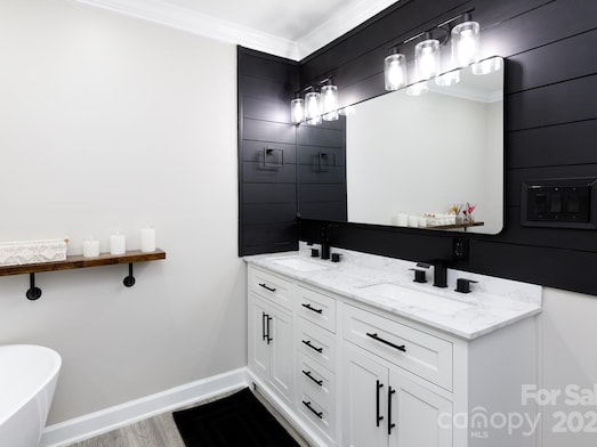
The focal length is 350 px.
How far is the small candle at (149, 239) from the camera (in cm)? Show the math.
Endpoints: (148, 227), (148, 252)
Real span ≈ 15.9 cm
Apparent span = 252 - 227 = 25 px
Distance from the camera = focal length × real span / apparent span = 350 × 15.9 / 25 = 222.6 cm
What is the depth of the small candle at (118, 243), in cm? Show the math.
Endpoints: (118, 232), (118, 255)
Real span ≈ 14.0 cm
Apparent span = 255 - 232 = 23 px
Distance from the camera = focal length × real span / apparent span = 350 × 14.0 / 23 = 213.0 cm
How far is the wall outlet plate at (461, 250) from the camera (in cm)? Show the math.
Endpoints: (460, 237), (460, 261)
Real span ≈ 11.8 cm
Apparent span = 261 - 237 = 24 px
Distance from the camera = focal length × real span / apparent span = 350 × 11.8 / 24 = 172.1 cm
